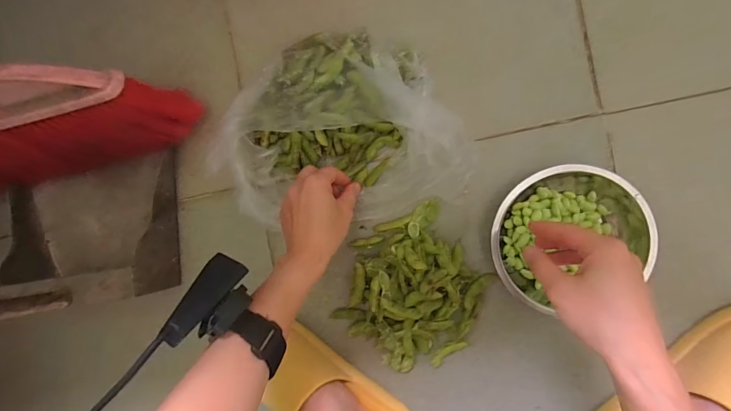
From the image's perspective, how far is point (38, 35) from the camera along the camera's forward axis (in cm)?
52.9

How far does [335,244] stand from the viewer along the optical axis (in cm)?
36.4

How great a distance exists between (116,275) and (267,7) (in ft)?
1.210

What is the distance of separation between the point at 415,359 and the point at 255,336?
0.757ft

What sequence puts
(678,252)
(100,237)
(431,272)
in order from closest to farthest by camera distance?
(431,272)
(678,252)
(100,237)

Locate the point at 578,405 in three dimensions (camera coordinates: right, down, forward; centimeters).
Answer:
(23.5, 22.0, 41.4)

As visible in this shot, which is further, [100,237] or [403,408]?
[100,237]

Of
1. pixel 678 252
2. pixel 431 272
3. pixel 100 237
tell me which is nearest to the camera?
pixel 431 272

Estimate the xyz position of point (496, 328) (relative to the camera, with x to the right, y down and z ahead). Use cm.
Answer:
(15.4, 14.5, 43.9)

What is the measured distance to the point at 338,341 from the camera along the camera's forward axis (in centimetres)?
46.4

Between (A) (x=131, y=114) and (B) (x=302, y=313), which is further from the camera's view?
(B) (x=302, y=313)

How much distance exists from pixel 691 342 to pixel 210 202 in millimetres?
568

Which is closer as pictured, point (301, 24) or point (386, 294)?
point (386, 294)

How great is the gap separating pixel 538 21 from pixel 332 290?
1.299 ft

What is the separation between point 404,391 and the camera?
0.447m

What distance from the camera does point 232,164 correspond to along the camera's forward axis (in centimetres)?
40.8

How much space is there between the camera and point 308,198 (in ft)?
1.193

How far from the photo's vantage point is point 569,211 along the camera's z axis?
0.401 meters

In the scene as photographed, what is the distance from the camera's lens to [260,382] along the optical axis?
0.917 ft

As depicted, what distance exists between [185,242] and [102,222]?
13.0 cm

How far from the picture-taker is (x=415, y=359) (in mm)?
446

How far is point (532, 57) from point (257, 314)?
398 millimetres

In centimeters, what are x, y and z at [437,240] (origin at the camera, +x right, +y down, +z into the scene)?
(8.2, 4.0, 42.7)
